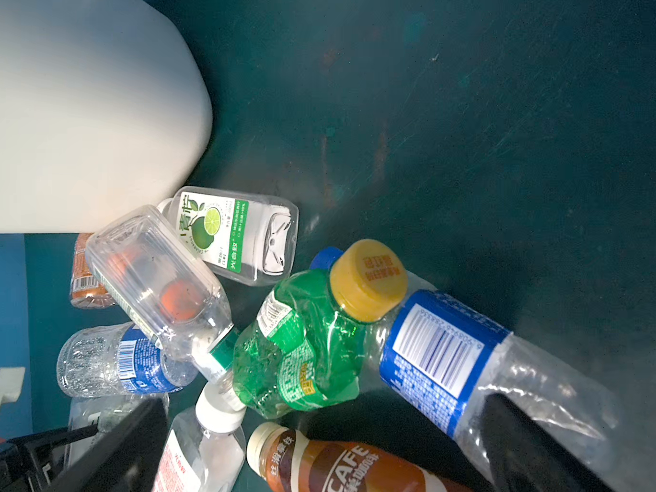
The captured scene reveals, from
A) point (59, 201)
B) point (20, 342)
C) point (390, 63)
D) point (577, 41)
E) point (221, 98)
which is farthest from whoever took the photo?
point (20, 342)

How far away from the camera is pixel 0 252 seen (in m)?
0.687

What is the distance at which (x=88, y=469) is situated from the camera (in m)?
0.068

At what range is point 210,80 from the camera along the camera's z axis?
0.340 meters

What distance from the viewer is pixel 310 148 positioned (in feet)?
0.851

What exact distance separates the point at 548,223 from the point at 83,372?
1.247 feet

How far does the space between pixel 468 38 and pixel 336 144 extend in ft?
0.341

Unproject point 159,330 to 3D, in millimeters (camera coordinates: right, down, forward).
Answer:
(-120, 55, 228)

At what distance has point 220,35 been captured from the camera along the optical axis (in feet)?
1.093

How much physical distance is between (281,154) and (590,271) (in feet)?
0.724

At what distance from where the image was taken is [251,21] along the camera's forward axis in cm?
30.5

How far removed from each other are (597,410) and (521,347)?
0.097 feet

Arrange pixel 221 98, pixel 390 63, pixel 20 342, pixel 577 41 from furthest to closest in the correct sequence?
pixel 20 342
pixel 221 98
pixel 390 63
pixel 577 41

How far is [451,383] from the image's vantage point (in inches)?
5.63

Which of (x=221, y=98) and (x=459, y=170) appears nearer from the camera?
(x=459, y=170)

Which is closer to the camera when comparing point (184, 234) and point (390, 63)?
point (390, 63)

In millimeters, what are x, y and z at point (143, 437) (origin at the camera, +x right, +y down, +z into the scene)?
(-49, 47, 86)

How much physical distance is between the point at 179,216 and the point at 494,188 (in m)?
0.250

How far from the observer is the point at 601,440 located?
12.1 centimetres

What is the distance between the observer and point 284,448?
0.225m

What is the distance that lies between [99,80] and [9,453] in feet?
1.023

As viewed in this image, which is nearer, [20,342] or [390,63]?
[390,63]

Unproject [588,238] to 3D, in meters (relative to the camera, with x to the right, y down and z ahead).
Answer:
(0.126, -0.004, 0.162)
